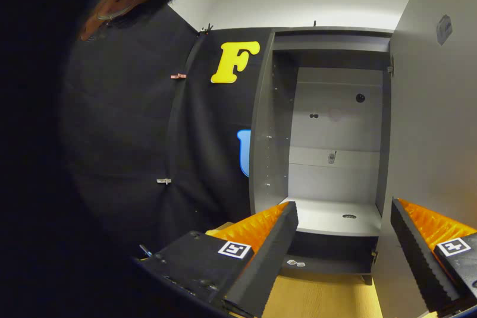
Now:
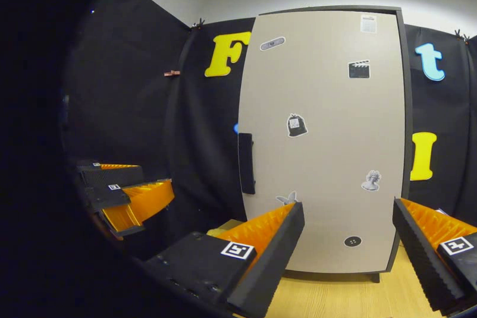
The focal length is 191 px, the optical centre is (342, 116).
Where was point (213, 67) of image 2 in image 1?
[220, 74]
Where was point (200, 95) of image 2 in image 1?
[205, 99]
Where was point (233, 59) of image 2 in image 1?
[239, 67]
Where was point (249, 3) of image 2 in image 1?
[256, 11]
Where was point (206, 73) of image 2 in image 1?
[212, 79]
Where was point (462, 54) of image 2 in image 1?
hidden
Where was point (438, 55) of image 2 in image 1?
hidden
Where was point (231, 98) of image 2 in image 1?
[235, 104]
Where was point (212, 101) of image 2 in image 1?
[216, 106]
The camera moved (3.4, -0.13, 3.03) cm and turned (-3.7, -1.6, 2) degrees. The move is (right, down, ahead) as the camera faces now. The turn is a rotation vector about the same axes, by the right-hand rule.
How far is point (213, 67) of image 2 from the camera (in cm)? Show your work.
Match in image 1: (220, 74)
Lens distortion: too large to triangulate
Estimated depth ~ 75.3 cm
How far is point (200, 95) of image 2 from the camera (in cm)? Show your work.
Match in image 1: (205, 99)
Lens distortion: too large to triangulate
Estimated depth ~ 71.7 cm
